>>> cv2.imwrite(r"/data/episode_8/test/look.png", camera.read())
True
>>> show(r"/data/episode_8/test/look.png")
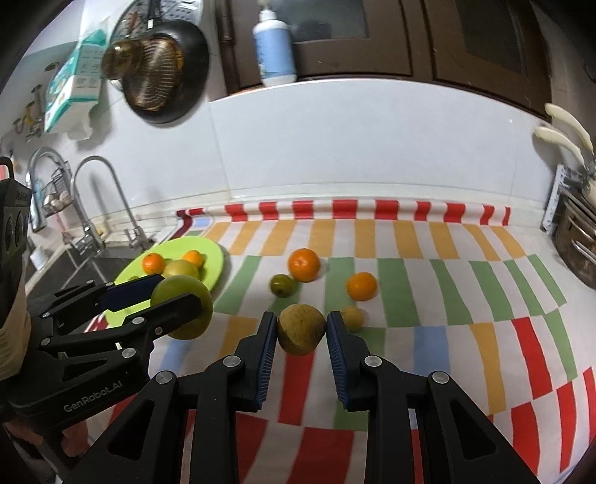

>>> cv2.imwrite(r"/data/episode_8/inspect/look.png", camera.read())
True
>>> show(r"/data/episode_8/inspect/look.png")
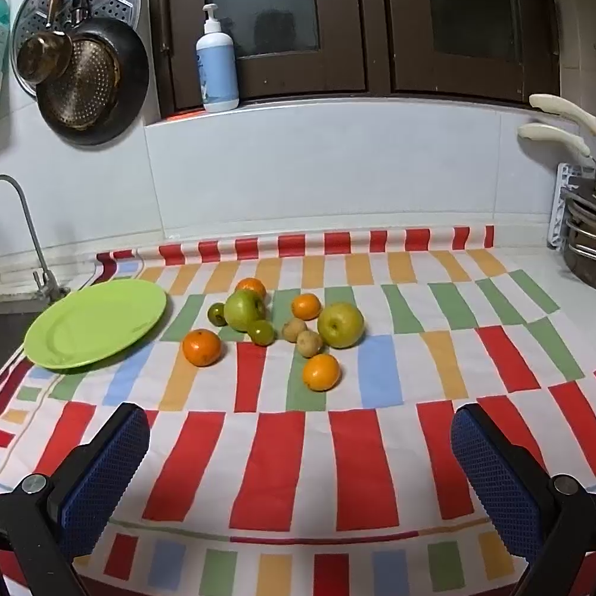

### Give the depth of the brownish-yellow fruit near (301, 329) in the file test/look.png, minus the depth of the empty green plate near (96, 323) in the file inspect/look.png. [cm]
-35 cm

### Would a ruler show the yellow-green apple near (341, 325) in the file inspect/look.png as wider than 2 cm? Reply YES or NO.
YES

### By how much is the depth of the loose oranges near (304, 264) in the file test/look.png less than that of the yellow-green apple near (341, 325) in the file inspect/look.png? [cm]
10 cm

